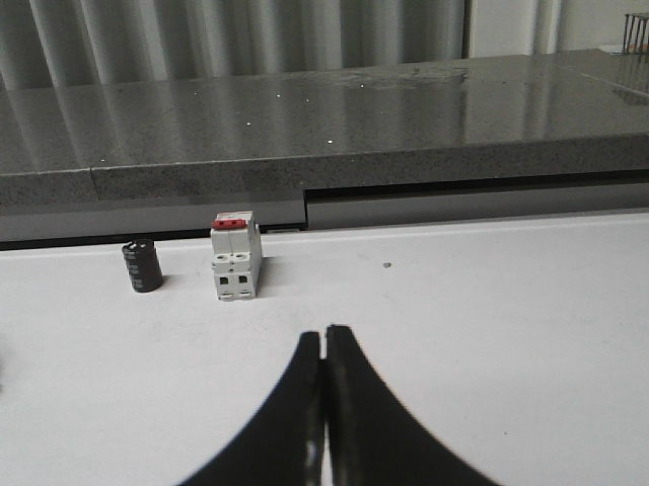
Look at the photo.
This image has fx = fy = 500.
The distance between the camera and the point at (x=574, y=17) comes out to 1079 millimeters.
From the lens, the point at (x=628, y=354) is about 372 millimeters away.
The range from the camera to the point at (x=624, y=24) is 1088 millimeters.
The point at (x=574, y=17) lies at a distance from the point at (x=464, y=203) of about 753 millimeters.
Between the point at (x=271, y=361) and the point at (x=464, y=203), the one more in the foreground is the point at (x=271, y=361).
The range from the camera to the point at (x=170, y=329) is 438 millimeters.
Seen from the camera, the point at (x=197, y=308) lies at a depth of 464 millimeters.
